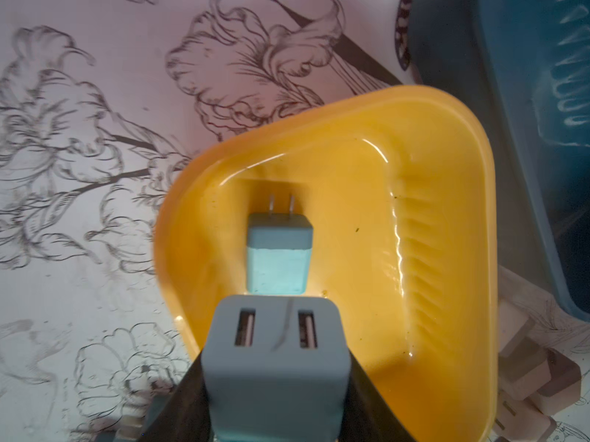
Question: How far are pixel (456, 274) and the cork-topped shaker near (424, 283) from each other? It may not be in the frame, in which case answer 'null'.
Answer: null

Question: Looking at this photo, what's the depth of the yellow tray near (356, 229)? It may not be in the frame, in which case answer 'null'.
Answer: Roughly 194 millimetres.

